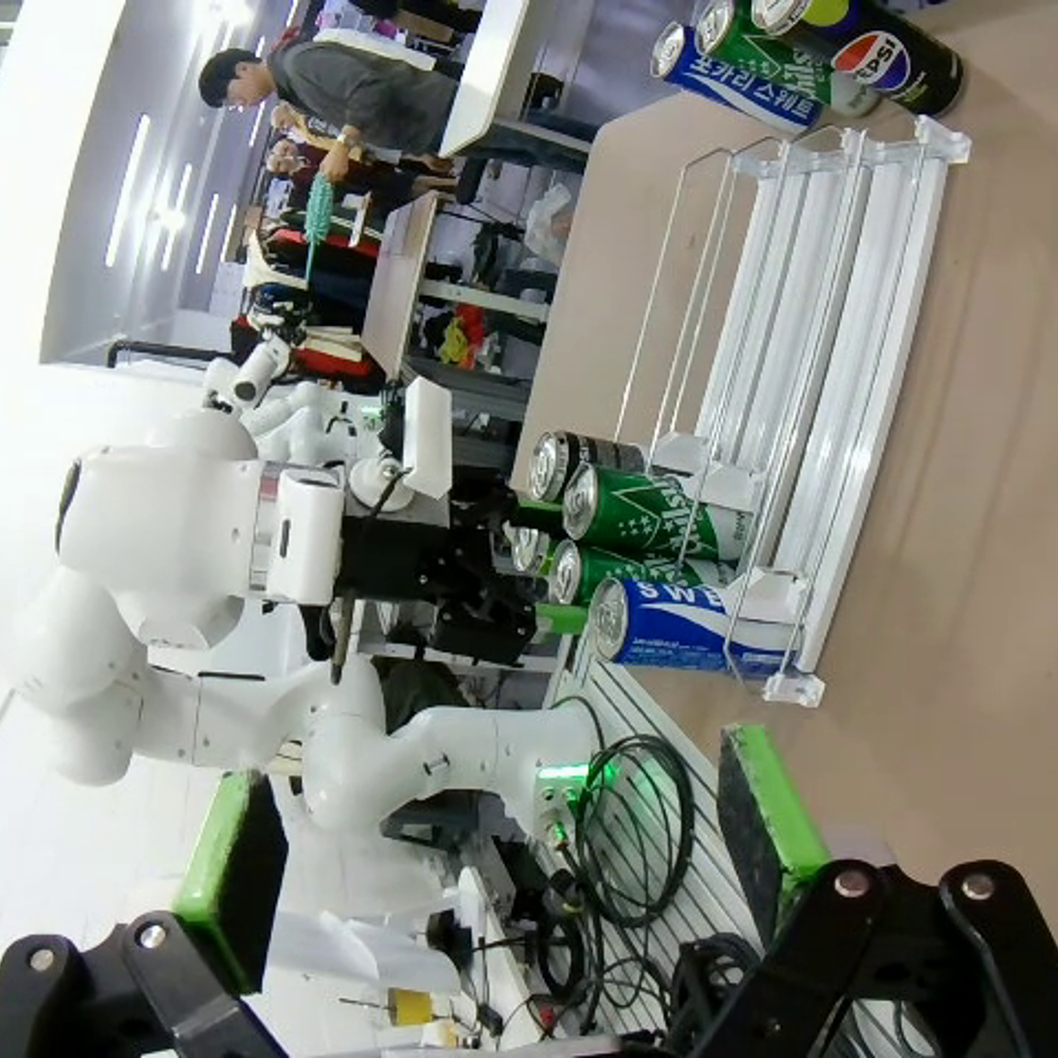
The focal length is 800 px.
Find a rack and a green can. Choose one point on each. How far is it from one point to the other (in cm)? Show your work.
Rack: pixel (790, 325), depth ~ 56.4 cm
Green can: pixel (624, 512), depth ~ 53.0 cm
Difference across the image ~ 19.2 cm
Depth difference = 56.4 - 53.0 = 3.4 cm
Distance = sqrt(difference across the image**2 + depth difference**2) = sqrt(19.2**2 + 3.4**2) = 19.5 cm
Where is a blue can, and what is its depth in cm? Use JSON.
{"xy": [677, 60], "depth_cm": 51.6}
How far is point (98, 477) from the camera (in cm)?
41.7
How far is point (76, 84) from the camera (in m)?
3.008
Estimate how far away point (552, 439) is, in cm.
59.4
